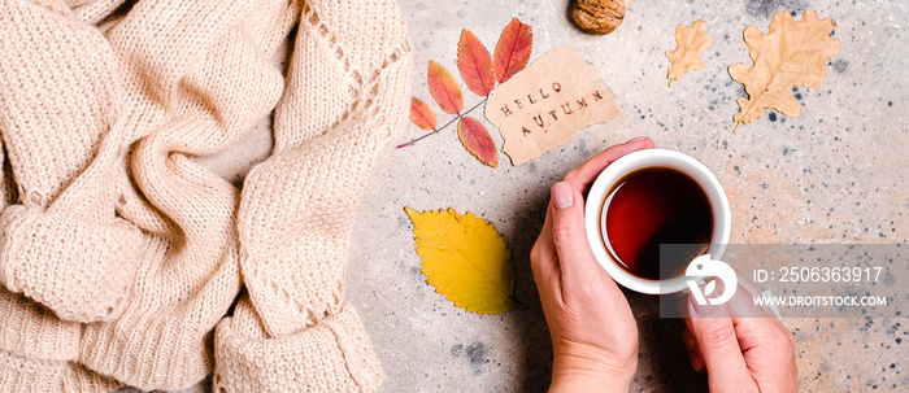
Prompt: The spot at pixel (x=874, y=332) or the white ceramic cup: which one is farther away from the camera? Use a full sentence.
Response: Given the spot at pixel (x=874, y=332) and the white ceramic cup, the farther one from the lens is the spot at pixel (x=874, y=332).

Prompt: what's the real distance the yellow leaf at (x=783, y=64) to the kraft paper tag at (x=548, y=104)
Use a full sentence.
Response: distance from the yellow leaf at (x=783, y=64) to the kraft paper tag at (x=548, y=104) is roughly 15.4 cm

Prompt: I'm checking: the kraft paper tag further than 70 cm from the camera? Yes or no?
Response: No

Prompt: I'd like the distance from the camera to the spot at pixel (x=669, y=327). Use a full sentence.
Response: The spot at pixel (x=669, y=327) has a depth from the camera of 43.7 cm.

Prompt: From where this photo was taken, how far away is the yellow leaf at (x=783, y=64)? Use a full sentence.
Response: In this image, the depth of the yellow leaf at (x=783, y=64) is roughly 42.7 cm.

Prompt: Has the spot at pixel (x=216, y=196) got more than 60 cm of space between it and the camera? Yes or no?
Response: No

Prompt: What's the camera depth reading for the spot at pixel (x=781, y=3)? Use a full sentence.
Response: From where the picture was taken, the spot at pixel (x=781, y=3) is about 42.9 cm away.

Prompt: What is the direct line distance between the spot at pixel (x=669, y=327) and the white ceramic cup at (x=653, y=162)? Use a full sentence.
Response: The spot at pixel (x=669, y=327) and the white ceramic cup at (x=653, y=162) are 12.5 cm apart.

